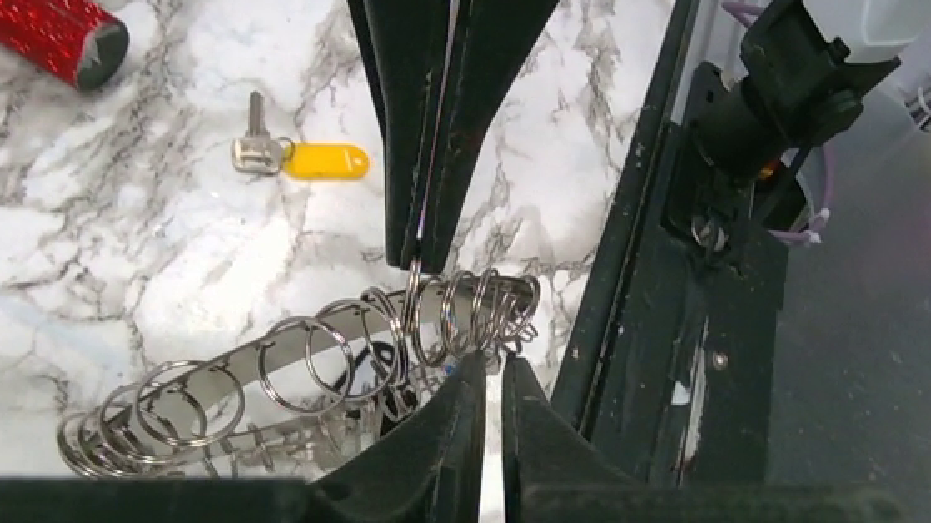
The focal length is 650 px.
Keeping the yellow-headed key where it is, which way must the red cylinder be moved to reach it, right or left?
Right.
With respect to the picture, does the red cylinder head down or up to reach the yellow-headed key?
Down.
